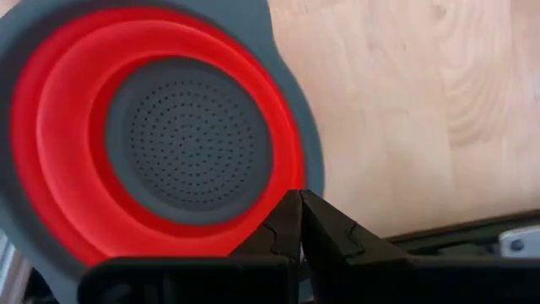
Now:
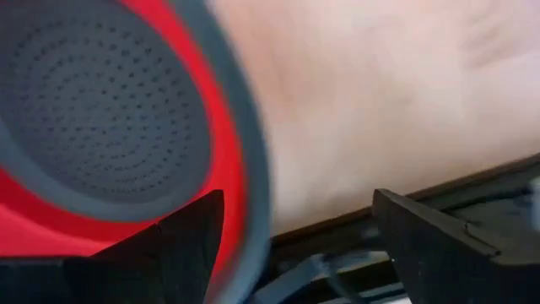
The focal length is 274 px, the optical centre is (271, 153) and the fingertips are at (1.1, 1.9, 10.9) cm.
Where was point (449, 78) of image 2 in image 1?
[438, 152]
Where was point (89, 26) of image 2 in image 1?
[193, 84]
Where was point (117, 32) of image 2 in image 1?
[210, 88]
